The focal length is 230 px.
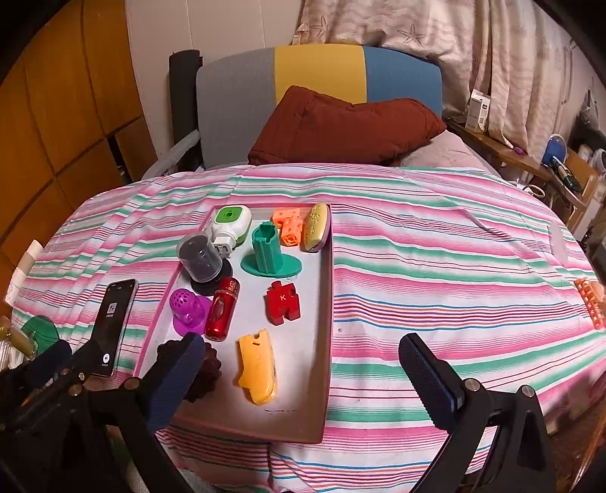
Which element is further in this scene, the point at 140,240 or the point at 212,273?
the point at 140,240

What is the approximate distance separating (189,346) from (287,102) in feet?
2.102

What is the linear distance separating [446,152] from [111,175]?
1.459 m

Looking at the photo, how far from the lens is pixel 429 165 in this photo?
0.561m

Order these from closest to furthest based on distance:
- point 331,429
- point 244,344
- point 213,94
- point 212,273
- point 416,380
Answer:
point 416,380 → point 331,429 → point 244,344 → point 212,273 → point 213,94

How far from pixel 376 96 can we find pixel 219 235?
91.8 cm

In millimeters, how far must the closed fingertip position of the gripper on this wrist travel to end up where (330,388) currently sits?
102

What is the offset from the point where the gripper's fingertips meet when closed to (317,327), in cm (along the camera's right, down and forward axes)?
(1.6, 2.8, 10.6)

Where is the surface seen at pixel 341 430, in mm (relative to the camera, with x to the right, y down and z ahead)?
(35, 145, 166)

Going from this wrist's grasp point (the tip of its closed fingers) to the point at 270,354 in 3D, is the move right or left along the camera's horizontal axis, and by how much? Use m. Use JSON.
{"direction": "left", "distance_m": 0.029}

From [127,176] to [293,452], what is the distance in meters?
1.414

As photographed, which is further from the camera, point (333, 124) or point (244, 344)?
point (333, 124)

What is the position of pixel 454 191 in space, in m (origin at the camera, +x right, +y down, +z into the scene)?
(0.349, -0.168, 0.428)

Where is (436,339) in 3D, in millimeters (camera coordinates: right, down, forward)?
(149, 82, 217)

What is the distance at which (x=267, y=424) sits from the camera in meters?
0.172

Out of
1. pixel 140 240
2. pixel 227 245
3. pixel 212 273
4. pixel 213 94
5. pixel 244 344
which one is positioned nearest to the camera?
pixel 244 344

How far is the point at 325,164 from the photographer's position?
485 millimetres

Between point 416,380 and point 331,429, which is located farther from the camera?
point 331,429

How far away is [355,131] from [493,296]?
48.7cm

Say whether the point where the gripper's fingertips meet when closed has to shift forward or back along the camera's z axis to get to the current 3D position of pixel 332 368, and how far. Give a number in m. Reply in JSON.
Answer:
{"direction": "forward", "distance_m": 0.075}

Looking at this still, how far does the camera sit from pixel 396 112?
0.510 meters

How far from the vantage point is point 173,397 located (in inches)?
2.65

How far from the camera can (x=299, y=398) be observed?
0.617 ft

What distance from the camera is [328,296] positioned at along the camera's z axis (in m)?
0.259

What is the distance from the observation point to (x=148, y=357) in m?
0.194

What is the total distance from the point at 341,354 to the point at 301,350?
0.040 m

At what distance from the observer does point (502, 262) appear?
0.291 meters
